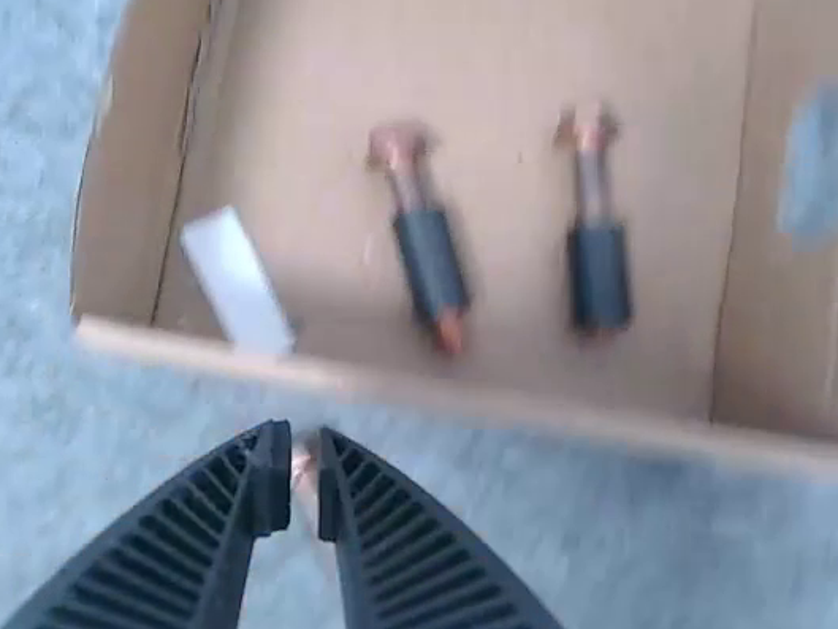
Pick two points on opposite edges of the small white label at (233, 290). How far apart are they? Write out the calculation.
Actual size ≈ 2.0 cm
Opposite edges: (209, 302), (266, 275)
Size in the image = √((266 − 209)² + (302 − 275)²) = 63 px
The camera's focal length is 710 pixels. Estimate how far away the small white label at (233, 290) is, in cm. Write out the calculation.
Distance from the camera = focal length × actual size ÷ size in the image = 710 × 2.0 ÷ 63 = 22.5 cm
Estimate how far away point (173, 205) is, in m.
0.230
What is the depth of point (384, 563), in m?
0.098
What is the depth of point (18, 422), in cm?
22.2
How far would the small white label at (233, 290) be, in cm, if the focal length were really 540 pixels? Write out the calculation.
Distance from the camera = focal length × actual size ÷ size in the image = 540 × 2.0 ÷ 63 = 17.1 cm
